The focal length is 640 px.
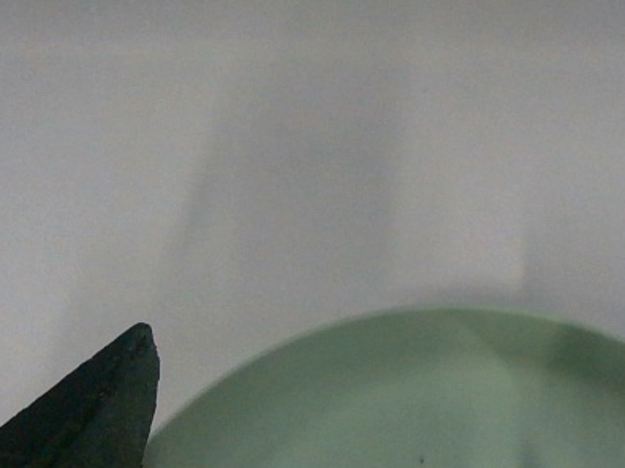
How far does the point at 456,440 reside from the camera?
16.1 cm

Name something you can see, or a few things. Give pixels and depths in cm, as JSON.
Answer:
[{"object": "green plate", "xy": [431, 443], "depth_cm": 16.2}]

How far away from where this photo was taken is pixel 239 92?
0.257 meters

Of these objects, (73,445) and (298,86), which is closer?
(73,445)

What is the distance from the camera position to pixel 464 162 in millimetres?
214

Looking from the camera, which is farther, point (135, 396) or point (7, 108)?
point (7, 108)

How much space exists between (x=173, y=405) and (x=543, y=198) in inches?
5.09

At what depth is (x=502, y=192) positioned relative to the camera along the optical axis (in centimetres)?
20.4

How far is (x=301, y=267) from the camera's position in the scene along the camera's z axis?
0.669 ft

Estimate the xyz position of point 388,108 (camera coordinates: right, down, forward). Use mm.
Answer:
(29, -47, 236)

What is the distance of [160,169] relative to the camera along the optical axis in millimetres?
241

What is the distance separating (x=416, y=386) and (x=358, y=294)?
35mm

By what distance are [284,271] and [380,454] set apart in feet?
0.216

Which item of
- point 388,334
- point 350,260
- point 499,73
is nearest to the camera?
point 388,334

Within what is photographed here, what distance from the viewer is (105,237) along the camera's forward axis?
0.229 meters

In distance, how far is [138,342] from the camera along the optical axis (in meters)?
0.096

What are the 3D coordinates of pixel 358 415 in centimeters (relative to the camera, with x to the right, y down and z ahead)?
(1.2, 4.8, 16.9)

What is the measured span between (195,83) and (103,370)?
0.195 m
